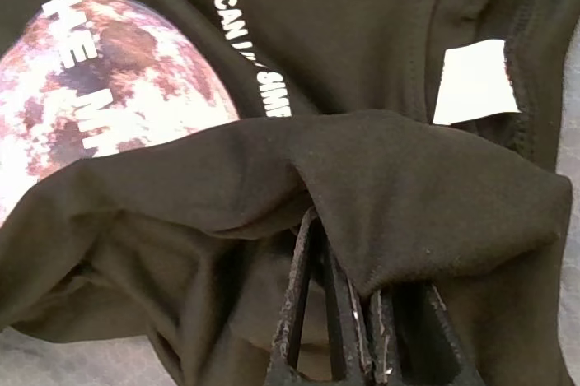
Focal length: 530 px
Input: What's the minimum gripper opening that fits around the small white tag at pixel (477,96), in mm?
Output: 21 mm
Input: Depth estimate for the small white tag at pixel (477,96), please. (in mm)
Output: 170 mm
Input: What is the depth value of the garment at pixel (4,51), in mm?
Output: 233 mm
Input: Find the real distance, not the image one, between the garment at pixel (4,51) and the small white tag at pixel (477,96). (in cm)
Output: 20.3 cm
